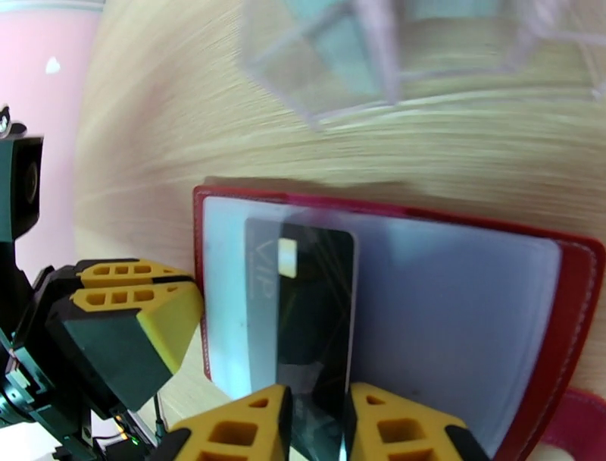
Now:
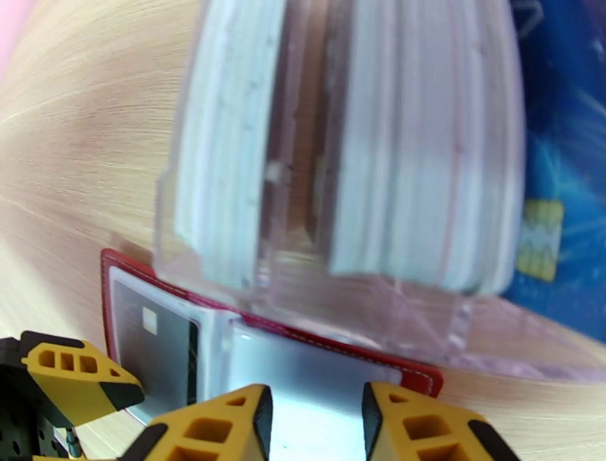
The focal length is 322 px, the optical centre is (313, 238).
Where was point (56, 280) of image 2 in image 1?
[150, 245]
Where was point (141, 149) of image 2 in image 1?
[231, 69]
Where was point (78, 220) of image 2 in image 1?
[171, 167]
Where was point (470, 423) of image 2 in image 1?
on the gripper
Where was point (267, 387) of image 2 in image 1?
on the gripper
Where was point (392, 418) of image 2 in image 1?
on the gripper
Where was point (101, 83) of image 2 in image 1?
[183, 41]
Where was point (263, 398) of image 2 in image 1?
on the gripper
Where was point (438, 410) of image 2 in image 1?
on the gripper
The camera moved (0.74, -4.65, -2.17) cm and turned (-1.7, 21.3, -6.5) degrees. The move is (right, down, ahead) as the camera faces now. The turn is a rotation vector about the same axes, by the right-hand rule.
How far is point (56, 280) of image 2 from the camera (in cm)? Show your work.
In image 1: (150, 245)
Lens distortion: too large to triangulate
Estimated depth: about 16.5 cm
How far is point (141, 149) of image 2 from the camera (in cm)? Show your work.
In image 1: (231, 69)
Lens distortion: too large to triangulate
Estimated depth: about 12.6 cm
